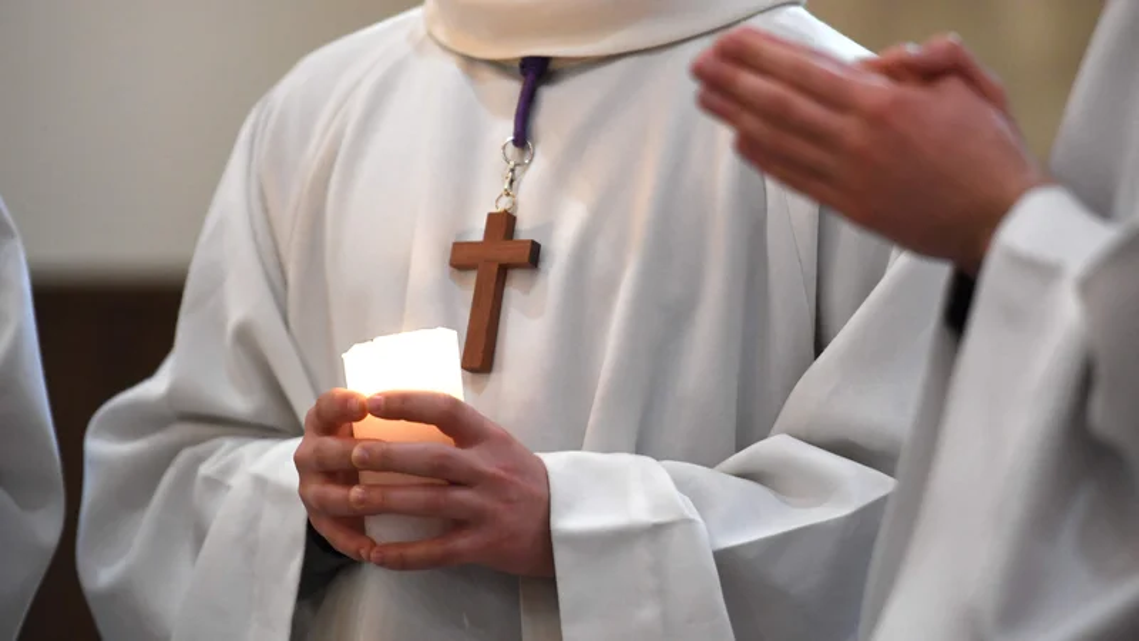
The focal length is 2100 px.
Query: Can you estimate how long the lit candle near (403, 376) is? In centimeters, please. Answer in JSON.
Result: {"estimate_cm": 10}
Query: What's the minimum gripper opening that fits around the lit candle near (403, 376)? In centimeters, please. Answer in JSON.
Result: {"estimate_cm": 6}
Query: the cross necklace broader than 10 cm
Answer in JSON.
Result: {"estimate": false}
